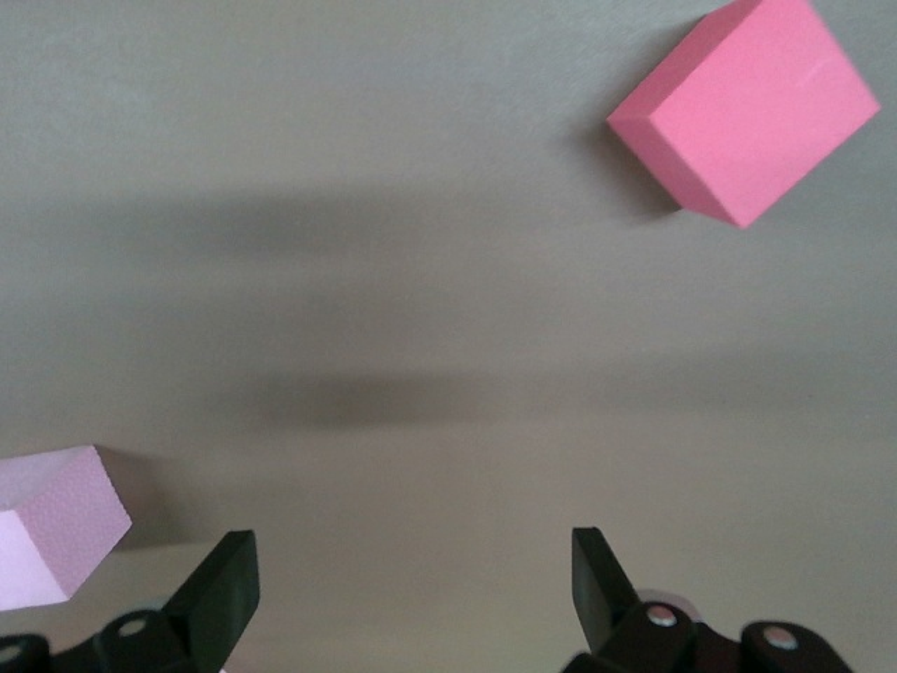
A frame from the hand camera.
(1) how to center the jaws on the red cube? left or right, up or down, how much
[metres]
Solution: Right 0.114 m, then up 0.138 m.
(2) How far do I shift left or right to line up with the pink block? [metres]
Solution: Left 0.193 m.
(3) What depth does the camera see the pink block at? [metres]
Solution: About 0.274 m.
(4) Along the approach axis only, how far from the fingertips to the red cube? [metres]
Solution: About 0.041 m.
